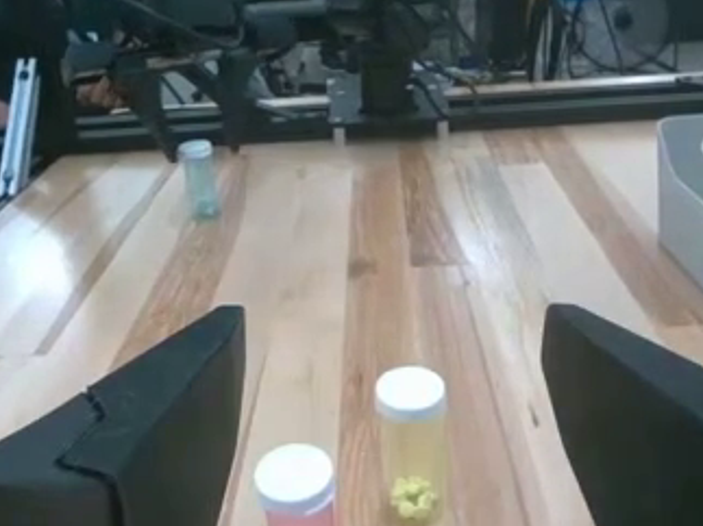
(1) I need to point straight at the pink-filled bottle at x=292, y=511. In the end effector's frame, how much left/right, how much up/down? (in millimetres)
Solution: left by 22 millimetres; down by 116 millimetres
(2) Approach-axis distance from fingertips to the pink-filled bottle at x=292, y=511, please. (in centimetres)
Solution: 8.3 centimetres
